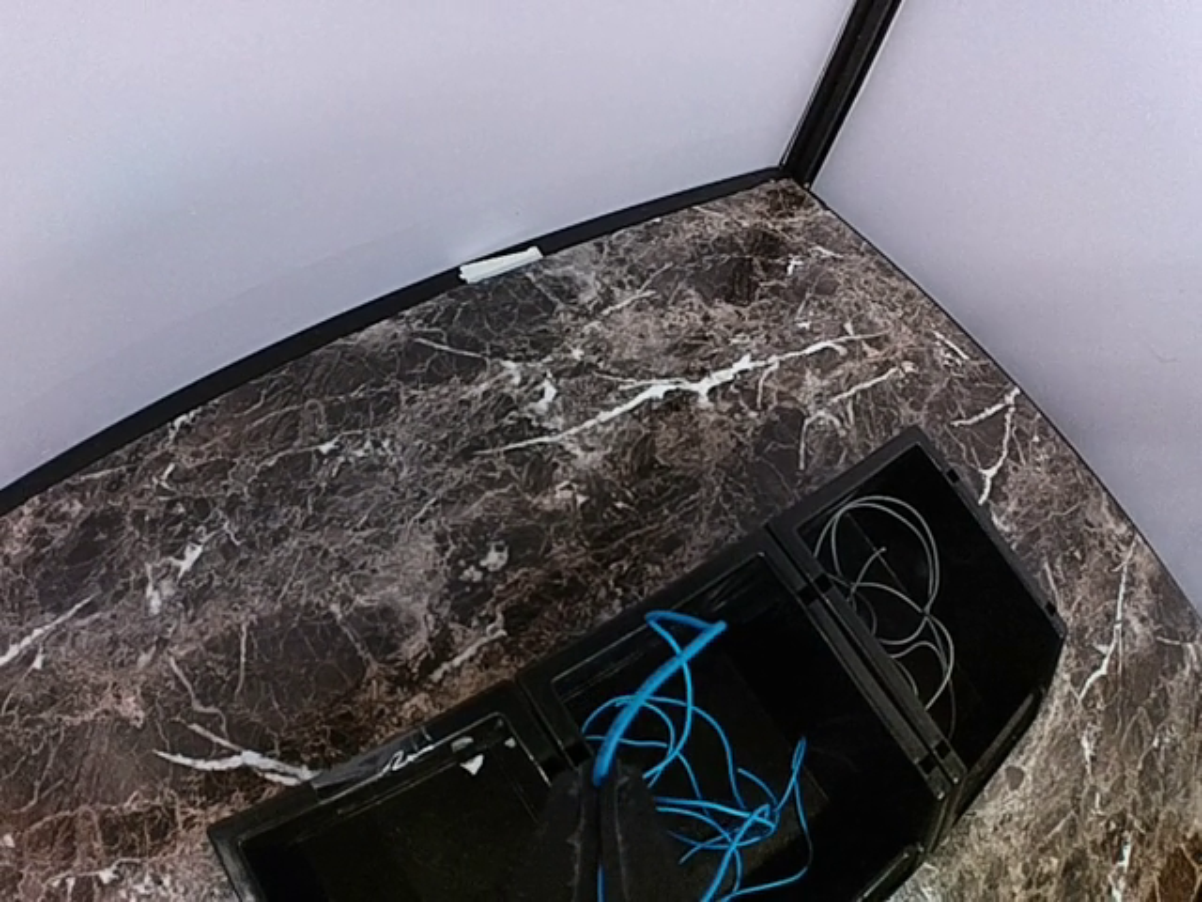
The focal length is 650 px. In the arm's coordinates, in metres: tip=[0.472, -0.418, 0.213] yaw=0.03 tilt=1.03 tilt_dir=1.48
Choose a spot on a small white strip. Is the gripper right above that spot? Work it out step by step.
Small white strip: pixel (491, 267)
Going straight down, the gripper lands at: (511, 825)
Error right in the picture ≈ -0.035 m
Error up in the picture ≈ 0.346 m
Picture right, in the arm's axes = (cos(yaw), sin(yaw)) = (cos(0.03), sin(0.03)) = (1.000, 0.030)
Picture up, in the arm's axes = (-sin(yaw), cos(yaw)) = (-0.030, 1.000)
Move = error right · picture right + error up · picture up = -0.035 · (1.000, 0.030) + 0.346 · (-0.030, 1.000) = (-0.045, 0.345) m
Goal = tip + move = (0.472, -0.418) + (-0.045, 0.345) = (0.427, -0.073) m
Length of the move = √((-0.045)² + 0.345²) = 0.348 m
Lined up (within 0.02 m)? 0.348 ≥ 0.02, so no
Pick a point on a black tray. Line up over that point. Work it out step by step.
Black tray: pixel (1007, 630)
Going straight down, the gripper lands at: (511, 825)
Error right in the picture ≈ 0.250 m
Error up in the picture ≈ 0.075 m
Picture right, in the arm's axes = (cos(yaw), sin(yaw)) = (cos(0.03), sin(0.03)) = (1.000, 0.030)
Picture up, in the arm's axes = (-sin(yaw), cos(yaw)) = (-0.030, 1.000)
Move = error right · picture right + error up · picture up = 0.250 · (1.000, 0.030) + 0.075 · (-0.030, 1.000) = (0.248, 0.082) m
Goal = tip + move = (0.472, -0.418) + (0.248, 0.082) = (0.720, -0.336) m
Length of the move = √(0.248² + 0.082²) = 0.261 m
Lined up already (within 0.02 m)? 0.261 ≥ 0.02, so no
